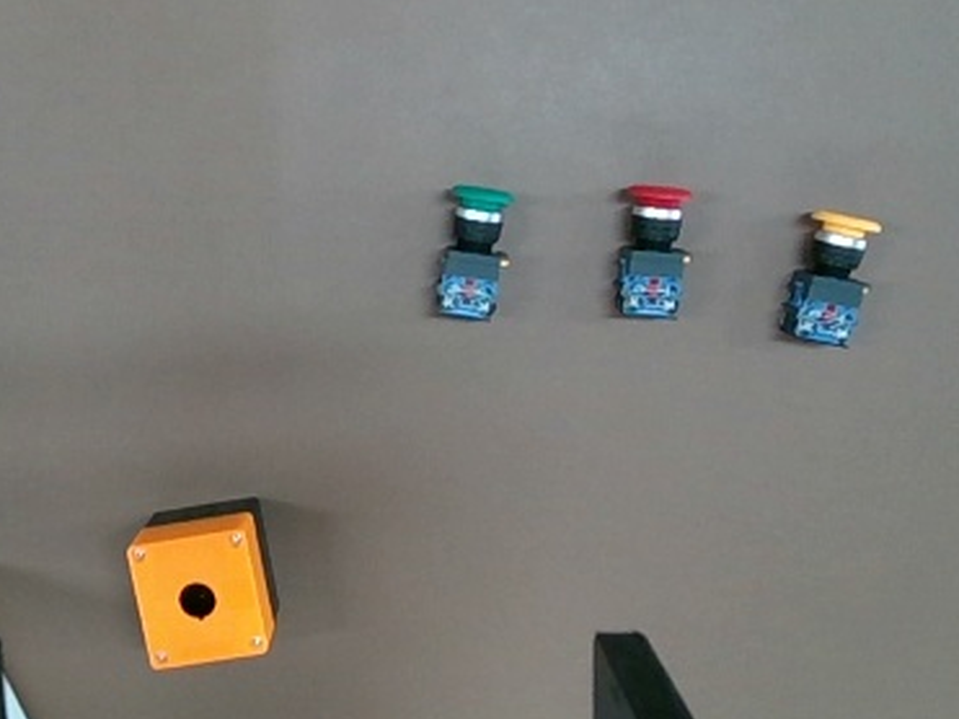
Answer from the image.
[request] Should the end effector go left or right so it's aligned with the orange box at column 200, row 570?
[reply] Left
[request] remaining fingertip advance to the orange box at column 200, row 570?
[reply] 413 mm
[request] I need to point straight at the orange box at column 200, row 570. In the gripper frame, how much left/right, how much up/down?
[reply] Left: 83 mm, down: 155 mm
